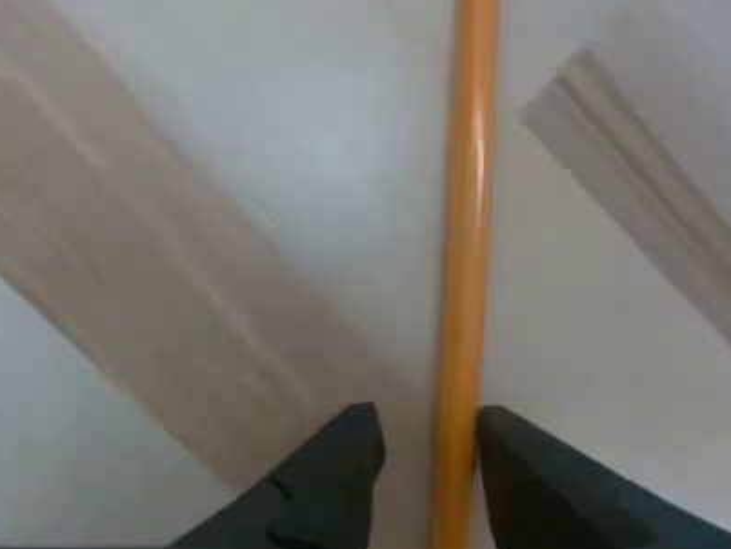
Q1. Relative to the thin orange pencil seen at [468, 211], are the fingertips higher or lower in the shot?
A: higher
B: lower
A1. B

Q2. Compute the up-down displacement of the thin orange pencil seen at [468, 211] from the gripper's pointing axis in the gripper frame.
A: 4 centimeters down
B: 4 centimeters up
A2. B

